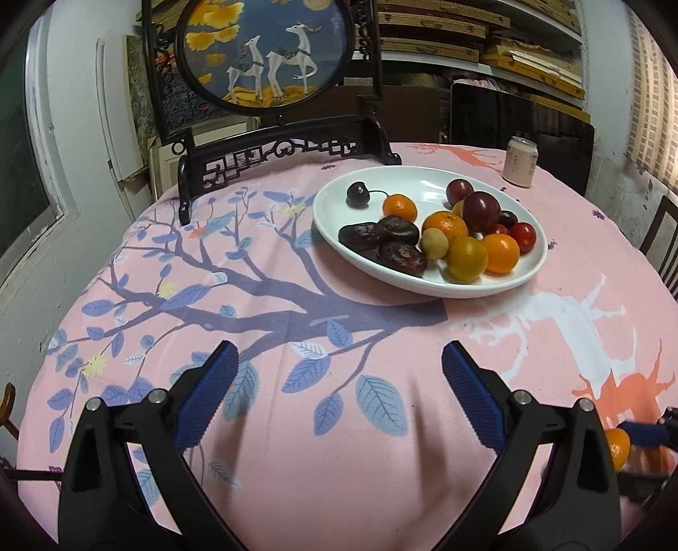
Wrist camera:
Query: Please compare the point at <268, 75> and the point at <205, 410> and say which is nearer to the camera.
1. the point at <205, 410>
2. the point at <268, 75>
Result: 1
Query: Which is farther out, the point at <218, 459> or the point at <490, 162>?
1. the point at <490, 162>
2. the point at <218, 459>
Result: 1
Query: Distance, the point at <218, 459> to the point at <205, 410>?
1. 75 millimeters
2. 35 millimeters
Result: 1
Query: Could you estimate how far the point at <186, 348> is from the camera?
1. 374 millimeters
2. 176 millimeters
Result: 2
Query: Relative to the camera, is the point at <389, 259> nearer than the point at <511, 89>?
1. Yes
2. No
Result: 1
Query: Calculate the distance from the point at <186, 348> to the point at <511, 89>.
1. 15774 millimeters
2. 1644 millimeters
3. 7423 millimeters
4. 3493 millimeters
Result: 2
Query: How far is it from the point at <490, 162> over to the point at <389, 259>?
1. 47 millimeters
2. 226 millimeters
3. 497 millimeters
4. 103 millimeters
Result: 3
